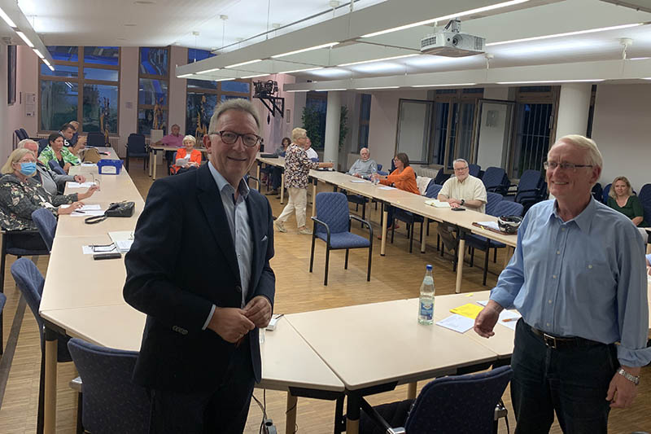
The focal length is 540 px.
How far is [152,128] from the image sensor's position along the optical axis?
58.4 ft

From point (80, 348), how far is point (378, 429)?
1.32 meters

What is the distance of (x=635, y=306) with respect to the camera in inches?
80.4

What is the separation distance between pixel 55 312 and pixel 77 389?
2.06 ft

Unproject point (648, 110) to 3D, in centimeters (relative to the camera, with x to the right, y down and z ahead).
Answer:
(563, -186, 934)

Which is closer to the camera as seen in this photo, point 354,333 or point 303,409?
point 354,333

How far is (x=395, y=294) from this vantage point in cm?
601

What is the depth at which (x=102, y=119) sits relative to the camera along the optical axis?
56.9 feet

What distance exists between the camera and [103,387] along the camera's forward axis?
83.3 inches

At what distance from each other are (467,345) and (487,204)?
16.8ft

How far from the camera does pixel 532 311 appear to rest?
7.47 feet

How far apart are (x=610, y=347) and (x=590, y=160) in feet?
2.46

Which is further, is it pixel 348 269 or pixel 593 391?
pixel 348 269

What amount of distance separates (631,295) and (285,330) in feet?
5.30

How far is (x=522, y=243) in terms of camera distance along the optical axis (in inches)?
98.2

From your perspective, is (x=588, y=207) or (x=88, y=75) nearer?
(x=588, y=207)

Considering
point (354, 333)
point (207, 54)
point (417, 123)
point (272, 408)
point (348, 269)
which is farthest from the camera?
point (207, 54)

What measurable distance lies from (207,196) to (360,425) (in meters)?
1.36

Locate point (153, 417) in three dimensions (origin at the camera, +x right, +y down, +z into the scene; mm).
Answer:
(-570, 663, 1778)

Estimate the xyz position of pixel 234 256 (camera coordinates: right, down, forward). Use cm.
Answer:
(-29, 13, 174)

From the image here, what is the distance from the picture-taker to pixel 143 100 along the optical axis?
1762cm

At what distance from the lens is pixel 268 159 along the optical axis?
1320 centimetres

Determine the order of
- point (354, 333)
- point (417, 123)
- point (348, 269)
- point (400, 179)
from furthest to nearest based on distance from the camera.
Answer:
point (417, 123), point (400, 179), point (348, 269), point (354, 333)
